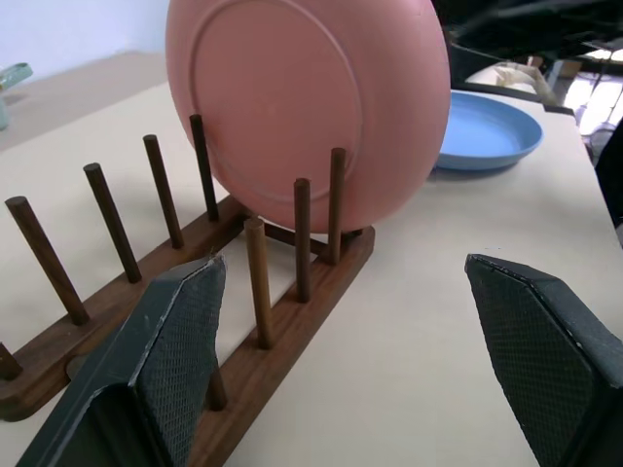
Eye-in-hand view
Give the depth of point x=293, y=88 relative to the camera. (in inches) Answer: ~7.9in.
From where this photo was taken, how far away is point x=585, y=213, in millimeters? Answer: ~326mm.
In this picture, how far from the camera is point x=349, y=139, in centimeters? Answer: ~19.9cm.
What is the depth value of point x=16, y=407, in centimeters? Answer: ~18.0cm.
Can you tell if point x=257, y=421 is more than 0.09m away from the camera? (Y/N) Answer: Y.
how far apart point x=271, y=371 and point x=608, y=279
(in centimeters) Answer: ~23.5cm.
